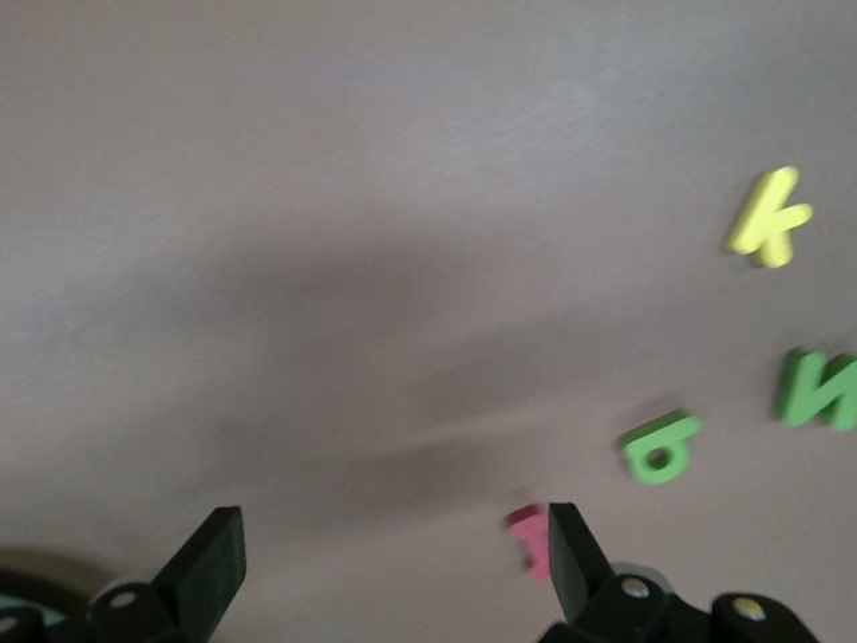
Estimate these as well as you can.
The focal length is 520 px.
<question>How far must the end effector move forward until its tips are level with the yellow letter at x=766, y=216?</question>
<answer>4 cm.</answer>
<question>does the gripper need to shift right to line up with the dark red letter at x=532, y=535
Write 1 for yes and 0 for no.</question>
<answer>1</answer>
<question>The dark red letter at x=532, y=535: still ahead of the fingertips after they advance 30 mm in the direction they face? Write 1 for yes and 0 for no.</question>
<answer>1</answer>
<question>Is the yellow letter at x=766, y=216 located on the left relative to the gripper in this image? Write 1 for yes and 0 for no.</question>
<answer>0</answer>
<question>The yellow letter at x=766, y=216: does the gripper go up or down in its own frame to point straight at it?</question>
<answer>Up.</answer>
